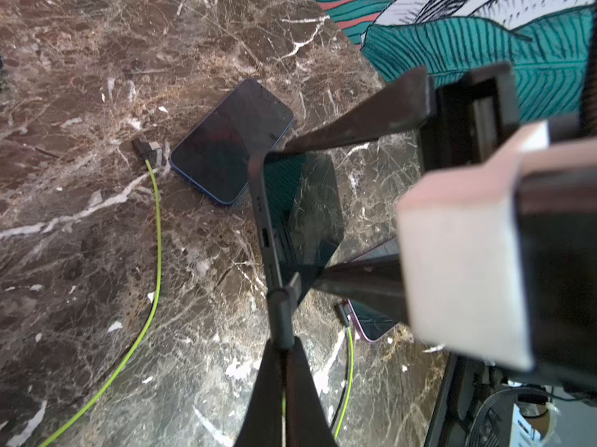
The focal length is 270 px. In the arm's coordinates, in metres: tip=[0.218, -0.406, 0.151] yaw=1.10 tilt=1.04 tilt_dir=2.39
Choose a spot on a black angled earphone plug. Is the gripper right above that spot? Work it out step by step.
Black angled earphone plug: at (283, 314)
Where the gripper would land: (206, 355)
Error right in the image ≈ -0.010 m, ignoring height (the point only appears right of the landing spot because of the viewpoint)
Error up in the image ≈ 0.008 m
Image right, in the arm's axes = (cos(yaw), sin(yaw)) = (cos(1.10), sin(1.10)) = (0.454, 0.891)
Image up, in the arm's axes = (-sin(yaw), cos(yaw)) = (-0.891, 0.454)
Move = error right * image right + error up * image up = -0.010 * (0.454, 0.891) + 0.008 * (-0.891, 0.454) = (-0.012, -0.005) m
New position = tip + move = (0.218, -0.406) + (-0.012, -0.005) = (0.206, -0.411) m
Length of the move = sqrt((-0.012)^2 + (-0.005)^2) = 0.013 m
Lined up (within 0.02 m)? 0.013 < 0.02, so yes
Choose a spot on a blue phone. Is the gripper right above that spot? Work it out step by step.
Blue phone: at (234, 143)
Where the gripper would land: (206, 355)
Error right in the image ≈ 0.001 m
Error up in the image ≈ 0.177 m
Image right, in the arm's axes = (cos(yaw), sin(yaw)) = (cos(1.10), sin(1.10)) = (0.454, 0.891)
Image up, in the arm's axes = (-sin(yaw), cos(yaw)) = (-0.891, 0.454)
Move = error right * image right + error up * image up = 0.001 * (0.454, 0.891) + 0.177 * (-0.891, 0.454) = (-0.157, 0.081) m
New position = tip + move = (0.218, -0.406) + (-0.157, 0.081) = (0.061, -0.325) m
Length of the move = sqrt((-0.157)^2 + 0.081^2) = 0.177 m
Lined up (within 0.02 m)? 0.177 >= 0.02, so no
